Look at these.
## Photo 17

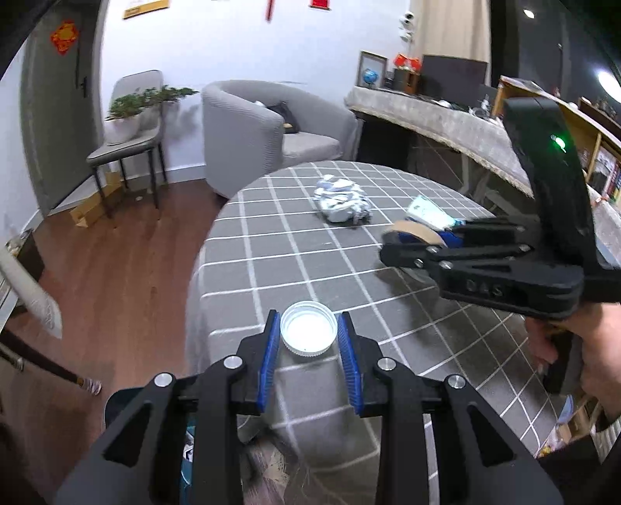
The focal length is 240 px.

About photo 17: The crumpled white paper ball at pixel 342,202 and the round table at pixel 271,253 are 8.7cm apart.
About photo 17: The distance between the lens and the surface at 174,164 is 135.8cm.
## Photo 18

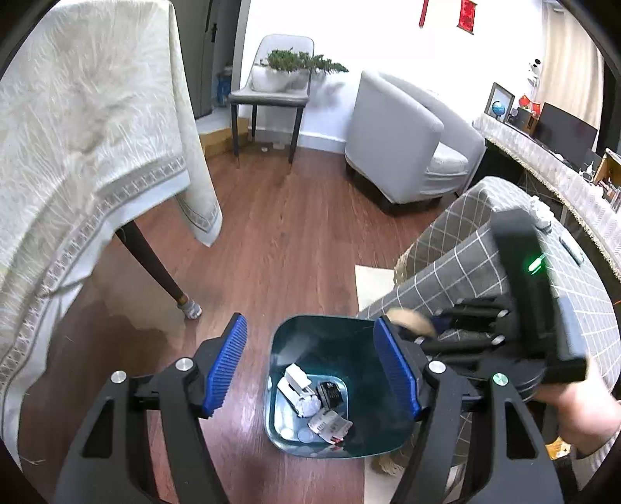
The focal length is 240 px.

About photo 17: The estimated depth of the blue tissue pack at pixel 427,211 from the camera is 26.2cm.
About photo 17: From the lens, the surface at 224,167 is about 98.6cm away.
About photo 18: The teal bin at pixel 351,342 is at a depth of 42.9cm.
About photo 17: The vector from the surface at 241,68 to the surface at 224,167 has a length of 76.4cm.
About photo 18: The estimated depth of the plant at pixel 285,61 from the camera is 86.1cm.
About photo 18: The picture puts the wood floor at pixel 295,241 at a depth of 90.3cm.
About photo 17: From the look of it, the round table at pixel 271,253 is 20.3cm from the camera.
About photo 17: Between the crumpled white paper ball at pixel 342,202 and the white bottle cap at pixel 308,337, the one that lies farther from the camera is the crumpled white paper ball.
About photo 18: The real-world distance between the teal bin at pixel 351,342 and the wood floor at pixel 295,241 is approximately 54.0cm.
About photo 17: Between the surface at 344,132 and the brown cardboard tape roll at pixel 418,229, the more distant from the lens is the surface at 344,132.
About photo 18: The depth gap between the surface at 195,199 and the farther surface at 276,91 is 69.5cm.
